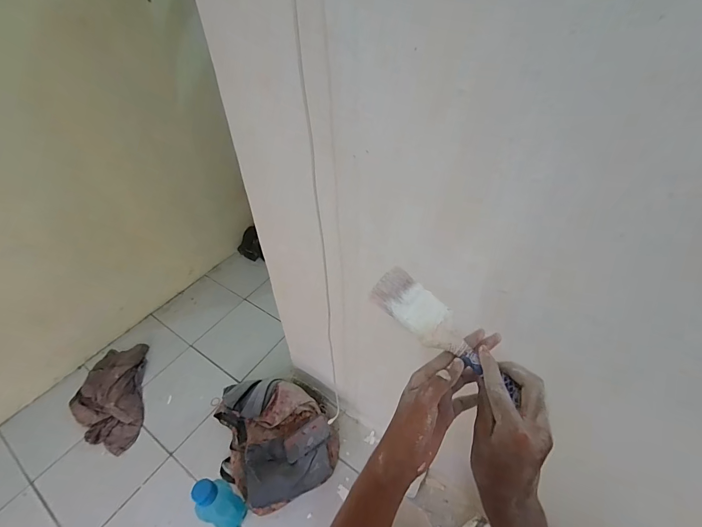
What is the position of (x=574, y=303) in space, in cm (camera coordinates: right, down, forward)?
(68.2, 12.3, 103.4)

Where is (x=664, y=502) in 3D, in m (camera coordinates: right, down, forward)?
(0.768, 0.586, 0.831)

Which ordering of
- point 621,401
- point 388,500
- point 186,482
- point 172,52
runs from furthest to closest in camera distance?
point 172,52 → point 186,482 → point 621,401 → point 388,500

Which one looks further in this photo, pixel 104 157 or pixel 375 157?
pixel 104 157

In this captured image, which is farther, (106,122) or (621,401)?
(106,122)

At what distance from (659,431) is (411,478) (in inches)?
36.29

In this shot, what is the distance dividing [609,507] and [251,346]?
1.276 m

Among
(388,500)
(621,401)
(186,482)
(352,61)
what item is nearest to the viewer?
(388,500)

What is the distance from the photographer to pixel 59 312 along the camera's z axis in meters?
1.215

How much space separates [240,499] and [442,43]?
3.958ft

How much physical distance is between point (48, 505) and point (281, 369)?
81.4cm

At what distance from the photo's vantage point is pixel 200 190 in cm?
165.2

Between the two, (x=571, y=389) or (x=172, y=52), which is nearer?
(x=571, y=389)

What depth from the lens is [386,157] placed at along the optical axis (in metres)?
0.472

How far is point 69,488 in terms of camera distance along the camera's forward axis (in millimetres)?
1109

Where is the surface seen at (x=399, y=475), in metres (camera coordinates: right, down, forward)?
(0.047, 0.205, 0.328)

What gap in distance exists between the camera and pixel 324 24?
41.7 cm

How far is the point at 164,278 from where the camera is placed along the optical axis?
1.605 m

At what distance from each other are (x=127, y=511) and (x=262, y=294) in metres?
0.888

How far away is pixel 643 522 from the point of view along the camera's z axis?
33.34 inches

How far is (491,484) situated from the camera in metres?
0.321

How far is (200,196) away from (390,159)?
4.727 ft

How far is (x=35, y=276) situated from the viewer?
106.4cm
